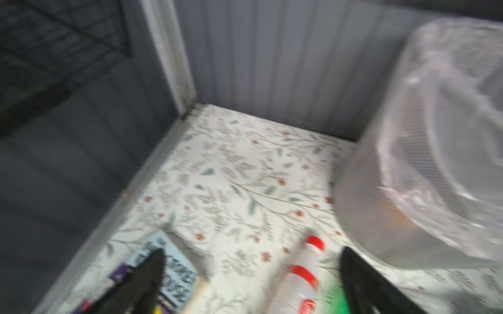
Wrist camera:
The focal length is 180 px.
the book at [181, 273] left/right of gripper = Left
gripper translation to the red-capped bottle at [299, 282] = Right: 7 centimetres, down: 19 centimetres, forward: 9 centimetres
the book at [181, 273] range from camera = 28 centimetres
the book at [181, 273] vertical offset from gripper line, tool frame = Down: 19 centimetres
